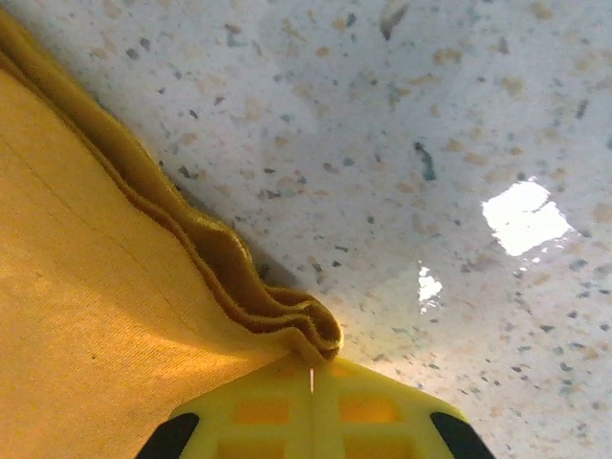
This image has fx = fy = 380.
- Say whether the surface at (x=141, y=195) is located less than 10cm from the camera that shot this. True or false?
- true
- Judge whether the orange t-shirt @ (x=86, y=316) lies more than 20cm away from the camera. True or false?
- false
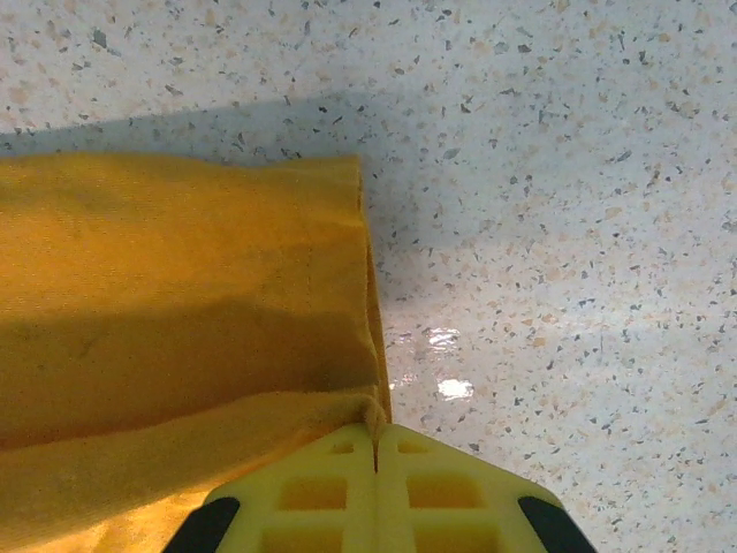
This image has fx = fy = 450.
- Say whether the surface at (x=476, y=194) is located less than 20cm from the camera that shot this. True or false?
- true
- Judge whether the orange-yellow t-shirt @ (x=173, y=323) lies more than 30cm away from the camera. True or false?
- false
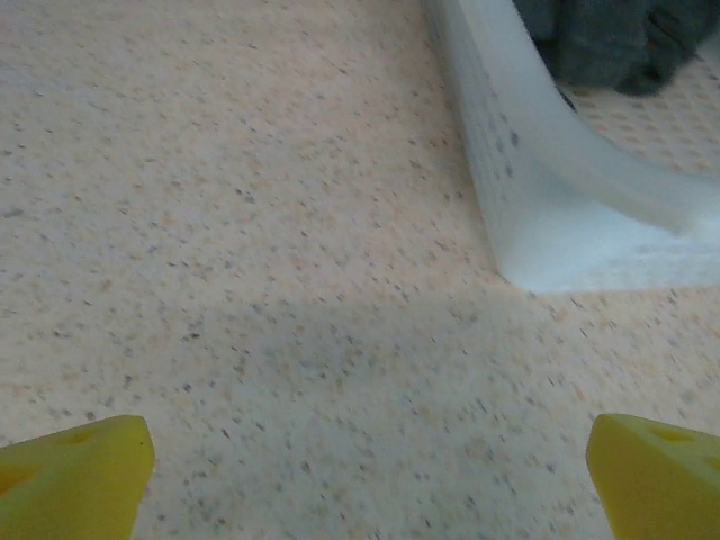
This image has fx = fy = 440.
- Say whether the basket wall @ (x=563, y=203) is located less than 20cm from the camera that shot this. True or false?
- true
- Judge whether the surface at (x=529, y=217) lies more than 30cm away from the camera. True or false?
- false
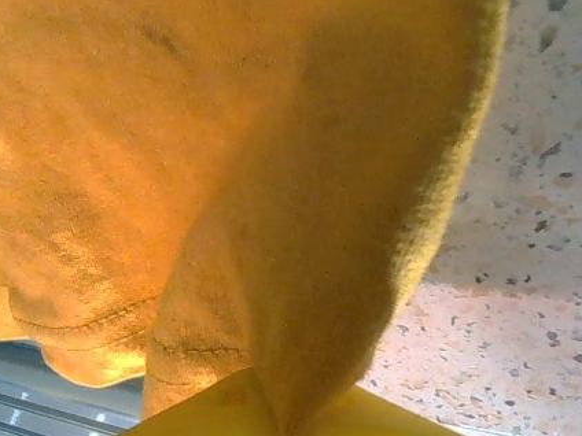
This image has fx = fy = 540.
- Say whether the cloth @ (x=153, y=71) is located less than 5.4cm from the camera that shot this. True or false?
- false
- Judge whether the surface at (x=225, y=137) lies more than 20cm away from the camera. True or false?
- false
